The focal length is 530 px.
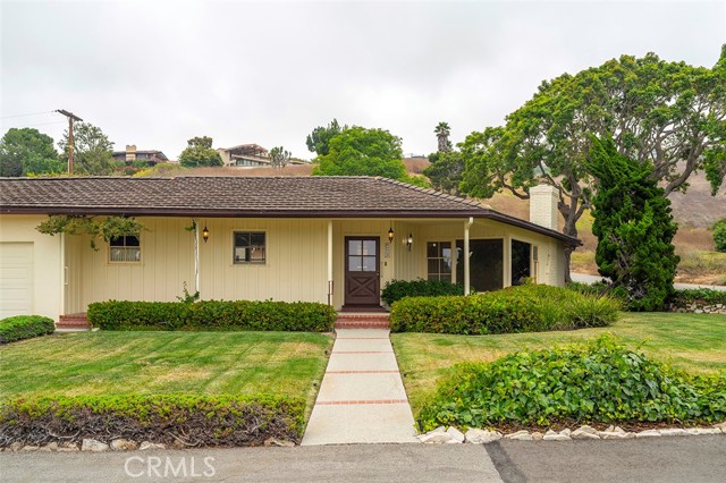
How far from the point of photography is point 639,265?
618 inches

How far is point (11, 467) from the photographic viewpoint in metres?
4.69

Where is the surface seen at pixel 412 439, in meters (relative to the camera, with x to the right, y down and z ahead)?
(0.49, 1.95, 5.25)

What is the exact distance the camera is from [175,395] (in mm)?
5672

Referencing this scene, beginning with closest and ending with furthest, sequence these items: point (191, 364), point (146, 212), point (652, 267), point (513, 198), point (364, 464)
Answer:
1. point (364, 464)
2. point (191, 364)
3. point (146, 212)
4. point (652, 267)
5. point (513, 198)

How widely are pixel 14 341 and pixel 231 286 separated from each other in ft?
16.4

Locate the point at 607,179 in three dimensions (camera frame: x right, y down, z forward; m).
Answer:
(7.63, -1.93, 16.62)

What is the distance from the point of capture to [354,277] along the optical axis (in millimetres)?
14930

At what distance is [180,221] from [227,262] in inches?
66.0

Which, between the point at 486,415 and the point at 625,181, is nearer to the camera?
the point at 486,415

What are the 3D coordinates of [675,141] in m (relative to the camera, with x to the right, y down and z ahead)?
(14.07, -4.52, 23.98)

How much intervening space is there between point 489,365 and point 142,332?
8.39 meters

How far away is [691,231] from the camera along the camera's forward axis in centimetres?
5216

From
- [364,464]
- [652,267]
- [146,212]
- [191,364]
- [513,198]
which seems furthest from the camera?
[513,198]

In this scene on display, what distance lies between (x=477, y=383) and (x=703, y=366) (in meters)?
4.46

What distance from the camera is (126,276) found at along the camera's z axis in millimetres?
14094

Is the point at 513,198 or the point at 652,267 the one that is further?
the point at 513,198

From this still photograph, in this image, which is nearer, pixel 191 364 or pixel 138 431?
pixel 138 431

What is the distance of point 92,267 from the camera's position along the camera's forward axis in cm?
1410

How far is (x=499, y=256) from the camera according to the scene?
1614 cm

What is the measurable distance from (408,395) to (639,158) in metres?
22.0

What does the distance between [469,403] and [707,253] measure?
4160cm

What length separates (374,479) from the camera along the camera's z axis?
4.33 m
